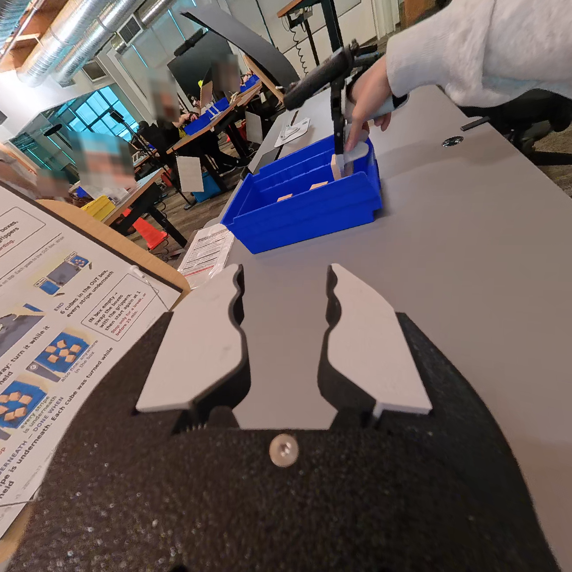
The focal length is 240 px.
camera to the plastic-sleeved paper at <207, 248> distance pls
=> about 67.7 centimetres
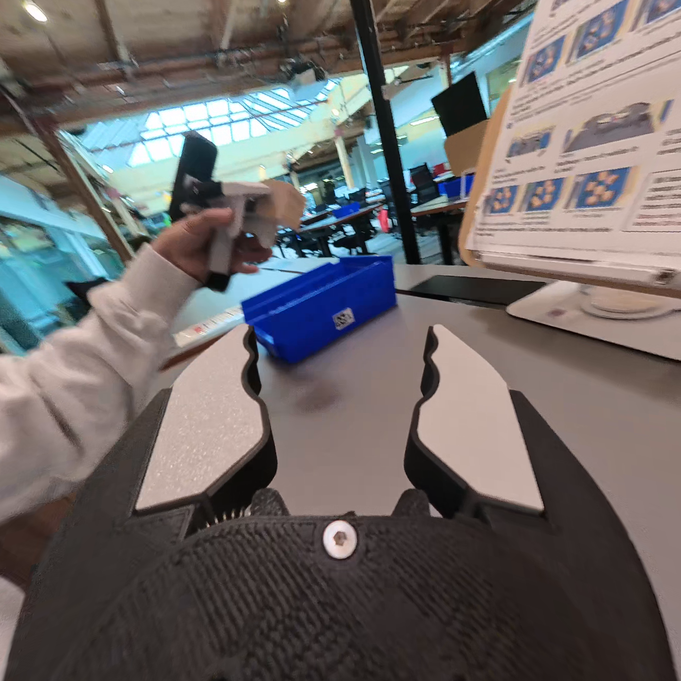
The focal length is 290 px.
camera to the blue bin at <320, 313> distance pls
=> about 50.9 centimetres
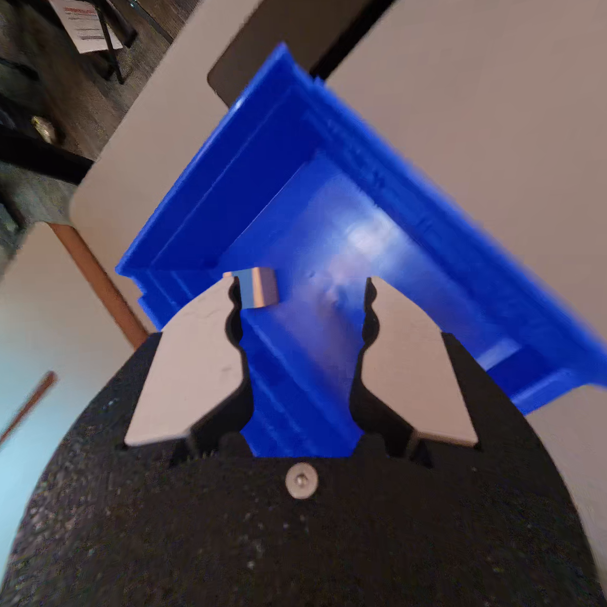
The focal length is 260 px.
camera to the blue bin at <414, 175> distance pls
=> about 15.0 centimetres
